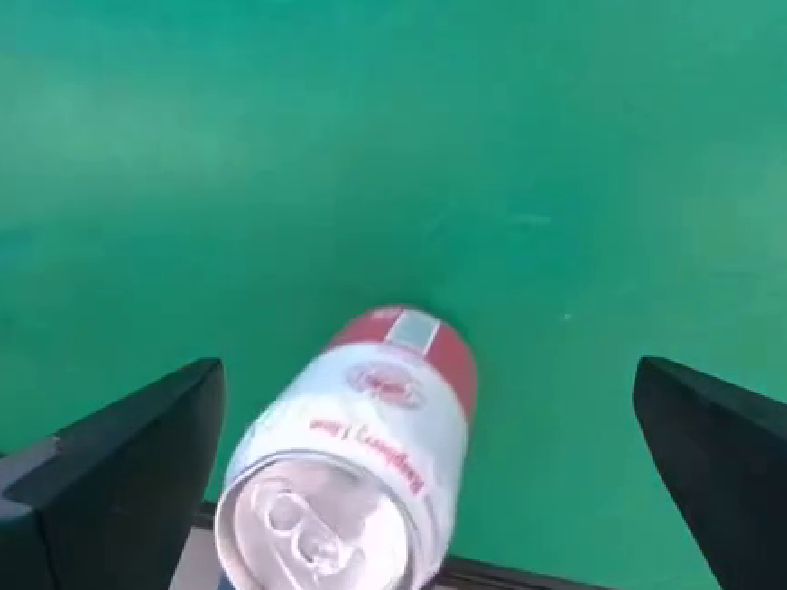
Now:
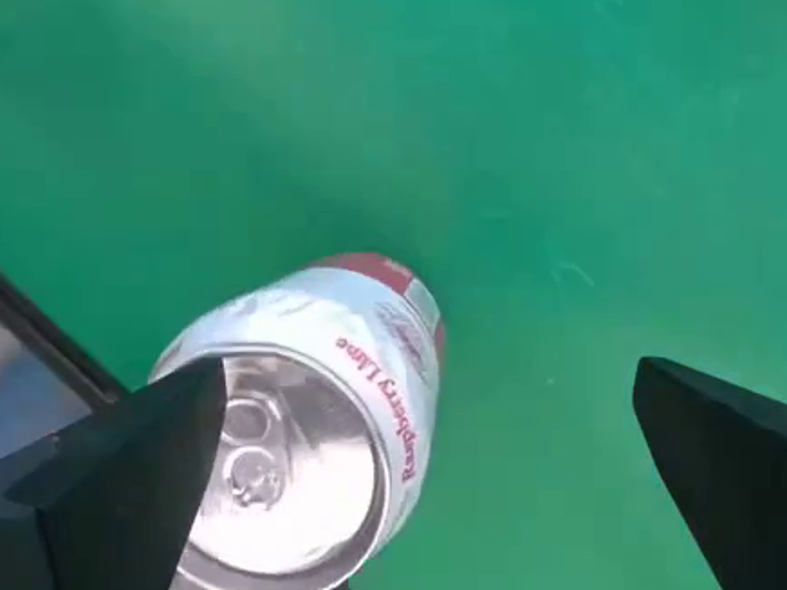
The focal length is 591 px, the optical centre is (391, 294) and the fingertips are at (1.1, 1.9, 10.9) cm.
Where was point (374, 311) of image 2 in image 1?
[344, 379]
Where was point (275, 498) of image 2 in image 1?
[336, 559]
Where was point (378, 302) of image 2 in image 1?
[351, 366]
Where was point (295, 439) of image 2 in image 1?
[323, 509]
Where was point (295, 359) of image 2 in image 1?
[287, 458]
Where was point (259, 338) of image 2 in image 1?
[260, 455]
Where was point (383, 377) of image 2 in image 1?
[355, 432]
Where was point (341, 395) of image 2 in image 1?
[330, 463]
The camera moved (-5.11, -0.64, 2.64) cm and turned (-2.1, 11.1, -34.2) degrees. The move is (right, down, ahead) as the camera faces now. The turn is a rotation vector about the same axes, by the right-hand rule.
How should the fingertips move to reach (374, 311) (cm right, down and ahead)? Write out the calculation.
Same point in image 1: (344, 379)
Lens distortion: small
Corrected for the turn = (344, 379) rotated by (2.1, -11.1, 34.2) degrees = (197, 285)
Disparity in x = 197 - 374 = -177 px
Pixels from centre = 197 - 391 = -194 px
Depth = (focal length * move right - pixels from centre * move ahead) / disparity = (591 * (-5.11) - (-194) * 2.64) / (-177) = (-3020.01 - (-512.16)) / (-177) = -2507.85 / (-177) = 14.2 cm
Right of the camera = (x - centre x) * depth / focal length = (374 - 391) * 14.2 / 591 = -0.4 cm
Down from the camera = (y - centre y) * depth / focal length = (311 - 294) * 14.2 / 591 = 0.4 cm
Offset = (right, down, depth) - fingertips = (-0.4, 0.4, 14.2) - (1.1, 1.9, 10.9) = (-1.5, -1.5, 3.3) cm
Between the fingers? no
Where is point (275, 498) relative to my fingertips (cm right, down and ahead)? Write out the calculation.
Same point in image 1: (336, 559)
Lens distortion: small
Corrected for the turn = (336, 559) rotated by (2.1, -11.1, 34.2) degrees = (82, 436)
Disparity in x = 82 - 275 = -193 px
Pixels from centre = 82 - 391 = -309 px
Depth = (focal length * move right - pixels from centre * move ahead) / disparity = (591 * (-5.11) - (-309) * 2.64) / (-193) = (-3020.01 - (-815.76)) / (-193) = -2204.25 / (-193) = 11.4 cm
Right of the camera = (x - centre x) * depth / focal length = (275 - 391) * 11.4 / 591 = -2.2 cm
Down from the camera = (y - centre y) * depth / focal length = (498 - 294) * 11.4 / 591 = 3.9 cm
Offset = (right, down, depth) - fingertips = (-2.2, 3.9, 11.4) - (1.1, 1.9, 10.9) = (-3.3, 2.0, 0.5) cm
Between the fingers? no
